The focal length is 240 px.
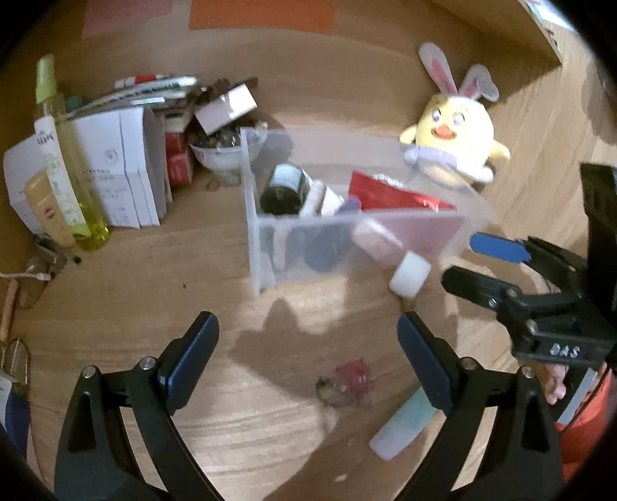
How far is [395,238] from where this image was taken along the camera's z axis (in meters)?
0.19

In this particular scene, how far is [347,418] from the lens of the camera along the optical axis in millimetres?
130

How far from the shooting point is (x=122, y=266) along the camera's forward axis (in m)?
0.18

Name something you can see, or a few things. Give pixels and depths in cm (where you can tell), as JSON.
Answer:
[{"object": "small white jar", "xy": [409, 273], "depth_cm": 18.3}, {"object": "red hair clip", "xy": [347, 380], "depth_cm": 14.9}, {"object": "dark bottle", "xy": [285, 188], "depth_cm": 21.8}, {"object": "mint tube", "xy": [405, 423], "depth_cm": 11.7}, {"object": "clear plastic bin", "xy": [270, 247]}, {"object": "yellow bunny-eared plush", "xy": [455, 135], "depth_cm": 30.3}]

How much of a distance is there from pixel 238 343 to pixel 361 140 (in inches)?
10.54

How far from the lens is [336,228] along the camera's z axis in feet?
0.51

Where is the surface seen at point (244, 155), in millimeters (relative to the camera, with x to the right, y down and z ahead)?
(-55, -81, 187)

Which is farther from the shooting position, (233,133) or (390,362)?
(233,133)

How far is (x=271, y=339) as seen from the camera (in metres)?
0.17

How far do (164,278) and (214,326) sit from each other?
11.9 centimetres

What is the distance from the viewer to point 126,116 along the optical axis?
133 mm

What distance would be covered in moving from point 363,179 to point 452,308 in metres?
0.17

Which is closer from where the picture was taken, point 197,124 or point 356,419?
point 356,419

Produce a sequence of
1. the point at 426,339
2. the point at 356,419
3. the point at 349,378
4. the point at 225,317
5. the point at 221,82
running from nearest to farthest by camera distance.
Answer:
the point at 426,339 → the point at 356,419 → the point at 349,378 → the point at 225,317 → the point at 221,82

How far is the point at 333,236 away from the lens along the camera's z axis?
0.16 metres

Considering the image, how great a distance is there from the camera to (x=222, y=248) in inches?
8.56

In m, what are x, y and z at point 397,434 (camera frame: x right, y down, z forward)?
(0.058, 0.120, 0.111)

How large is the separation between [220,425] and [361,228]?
16.7 centimetres
